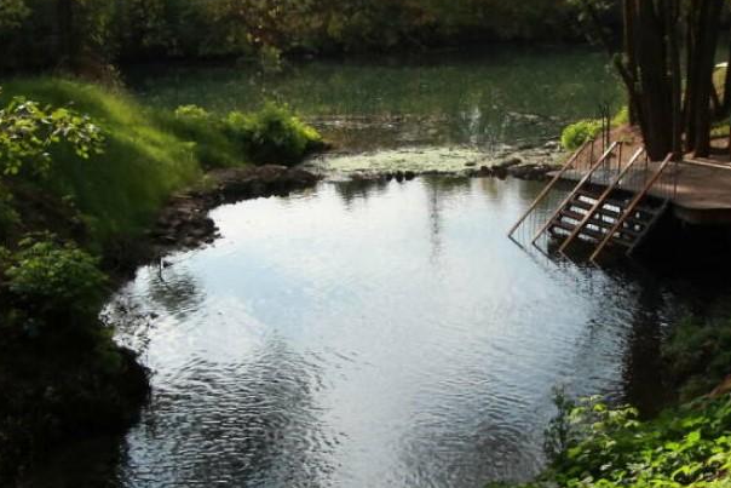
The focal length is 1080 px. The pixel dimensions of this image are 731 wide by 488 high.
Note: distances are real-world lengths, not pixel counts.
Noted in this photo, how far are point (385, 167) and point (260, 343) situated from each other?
13.1 meters

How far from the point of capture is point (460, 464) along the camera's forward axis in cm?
1048

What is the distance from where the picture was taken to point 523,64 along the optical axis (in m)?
51.0

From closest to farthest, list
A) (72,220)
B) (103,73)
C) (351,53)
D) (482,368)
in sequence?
(482,368)
(72,220)
(103,73)
(351,53)

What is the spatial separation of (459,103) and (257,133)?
1239cm

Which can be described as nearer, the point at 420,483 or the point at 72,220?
the point at 420,483

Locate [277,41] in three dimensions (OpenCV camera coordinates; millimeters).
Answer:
(-4729, -10917, 58292)

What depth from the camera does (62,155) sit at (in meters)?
20.0

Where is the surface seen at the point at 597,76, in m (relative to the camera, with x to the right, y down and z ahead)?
(9.54, -6.87, 44.10)

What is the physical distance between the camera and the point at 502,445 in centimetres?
1086

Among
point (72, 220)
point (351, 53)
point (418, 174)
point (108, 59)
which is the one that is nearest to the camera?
point (72, 220)

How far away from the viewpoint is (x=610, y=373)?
12732 millimetres

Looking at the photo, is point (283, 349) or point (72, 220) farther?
point (72, 220)

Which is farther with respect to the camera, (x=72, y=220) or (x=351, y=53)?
(x=351, y=53)

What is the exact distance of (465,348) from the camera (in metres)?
13.9

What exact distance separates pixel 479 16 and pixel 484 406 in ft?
169

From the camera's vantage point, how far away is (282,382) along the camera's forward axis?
13.0 m

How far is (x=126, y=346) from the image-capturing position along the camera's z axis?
1408 centimetres

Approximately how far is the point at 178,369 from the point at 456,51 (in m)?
47.7

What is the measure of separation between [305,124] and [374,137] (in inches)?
126

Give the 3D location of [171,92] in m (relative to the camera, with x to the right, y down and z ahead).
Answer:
(-7.81, -6.09, 43.54)

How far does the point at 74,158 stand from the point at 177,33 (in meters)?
36.0

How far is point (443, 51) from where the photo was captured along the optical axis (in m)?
59.5
